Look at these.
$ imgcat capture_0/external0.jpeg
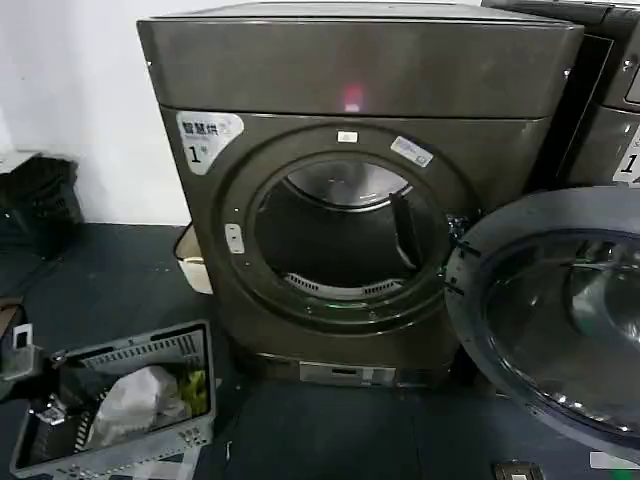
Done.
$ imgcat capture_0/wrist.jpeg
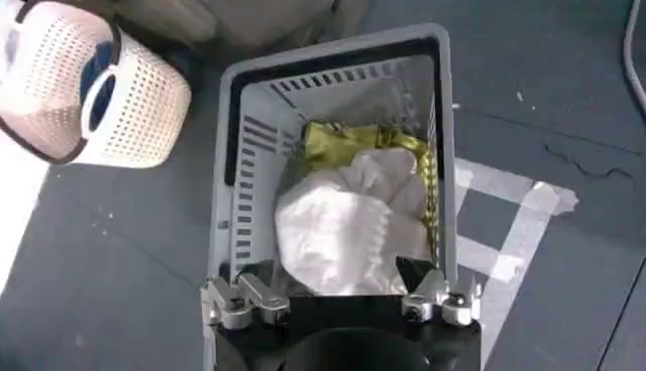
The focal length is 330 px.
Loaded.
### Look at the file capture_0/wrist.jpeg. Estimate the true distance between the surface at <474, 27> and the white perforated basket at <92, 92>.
61.6 centimetres.

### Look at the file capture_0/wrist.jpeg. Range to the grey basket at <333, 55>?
39.5 centimetres.

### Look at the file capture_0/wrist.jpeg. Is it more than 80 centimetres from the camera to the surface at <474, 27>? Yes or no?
No.

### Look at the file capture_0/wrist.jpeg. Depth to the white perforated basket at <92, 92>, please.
50.1 centimetres.

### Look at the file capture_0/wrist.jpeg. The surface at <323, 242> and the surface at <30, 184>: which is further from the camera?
The surface at <30, 184>.

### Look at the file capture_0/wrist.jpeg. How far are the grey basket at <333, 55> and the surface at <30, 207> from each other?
99.6 centimetres.

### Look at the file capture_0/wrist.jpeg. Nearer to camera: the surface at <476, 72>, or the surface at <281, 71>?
The surface at <281, 71>.

